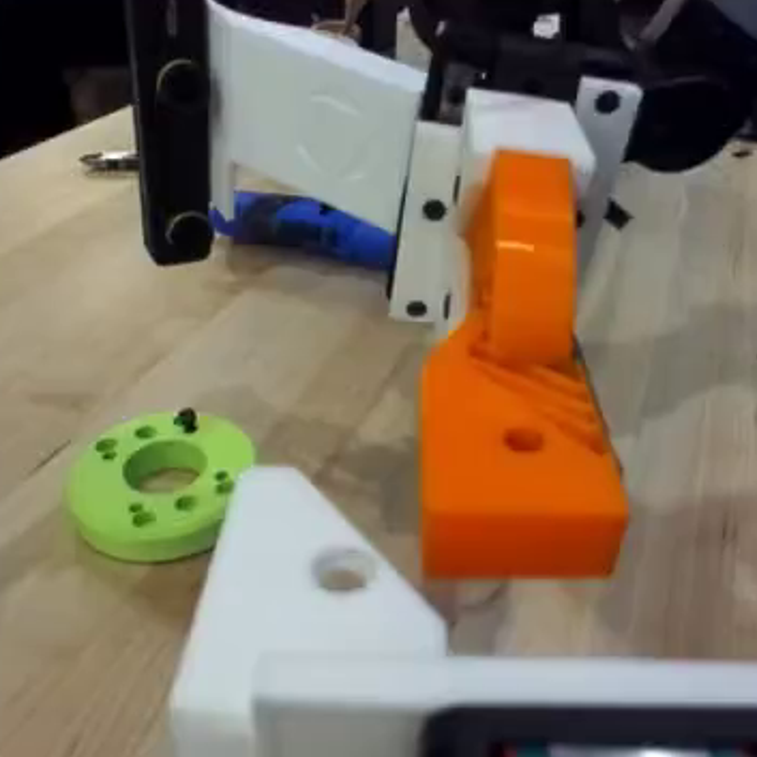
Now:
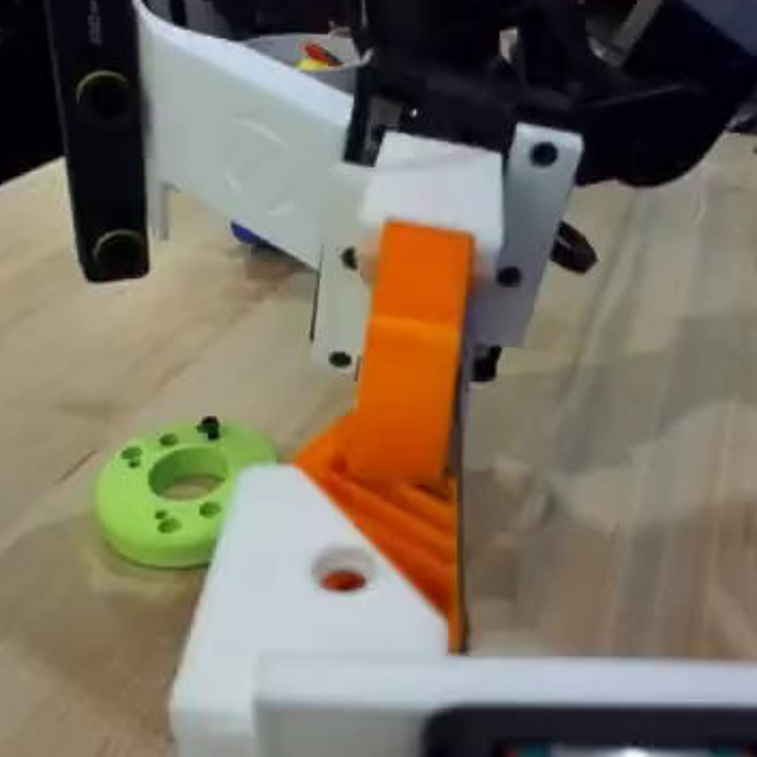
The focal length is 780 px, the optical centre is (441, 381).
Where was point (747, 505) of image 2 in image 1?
[724, 503]
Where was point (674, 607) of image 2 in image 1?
[652, 605]
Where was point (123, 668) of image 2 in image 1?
[94, 663]
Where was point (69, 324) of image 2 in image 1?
[42, 314]
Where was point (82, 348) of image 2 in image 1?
[55, 338]
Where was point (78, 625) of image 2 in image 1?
[48, 619]
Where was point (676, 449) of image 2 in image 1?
[655, 447]
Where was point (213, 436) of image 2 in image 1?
[190, 428]
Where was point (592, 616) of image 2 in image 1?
[571, 613]
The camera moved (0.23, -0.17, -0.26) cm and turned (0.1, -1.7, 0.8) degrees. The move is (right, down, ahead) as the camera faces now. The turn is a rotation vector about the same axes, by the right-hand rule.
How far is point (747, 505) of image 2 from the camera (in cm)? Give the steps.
Match in image 1: (724, 503)
Lens distortion: small
Without the rotation = (724, 503) rotated by (-0.1, 1.7, -0.8) degrees = (752, 502)
Disparity in x = 752 − 747 = 5 px, too small to triangulate
Depth by eye ≈ 40.7 cm
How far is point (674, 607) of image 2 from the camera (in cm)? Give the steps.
Match in image 1: (652, 605)
Lens distortion: small
Without the rotation = (652, 605) rotated by (-0.1, 1.7, -0.8) degrees = (680, 605)
Disparity in x = 680 − 674 = 6 px, too small to triangulate
Depth by eye ≈ 35.2 cm
